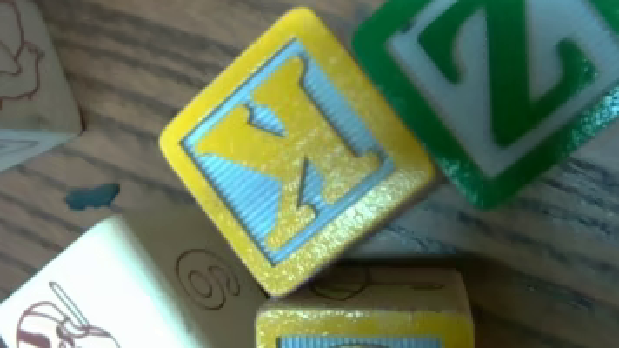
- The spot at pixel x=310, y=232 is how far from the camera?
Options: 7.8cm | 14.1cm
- 7.8cm
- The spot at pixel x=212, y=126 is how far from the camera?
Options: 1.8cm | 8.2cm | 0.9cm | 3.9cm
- 8.2cm
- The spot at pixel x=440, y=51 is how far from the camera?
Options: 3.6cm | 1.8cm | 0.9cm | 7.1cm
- 7.1cm
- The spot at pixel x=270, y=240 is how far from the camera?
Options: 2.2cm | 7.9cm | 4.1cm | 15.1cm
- 7.9cm
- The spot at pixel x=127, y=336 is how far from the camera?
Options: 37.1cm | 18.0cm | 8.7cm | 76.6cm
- 8.7cm
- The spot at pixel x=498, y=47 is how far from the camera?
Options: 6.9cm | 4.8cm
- 6.9cm
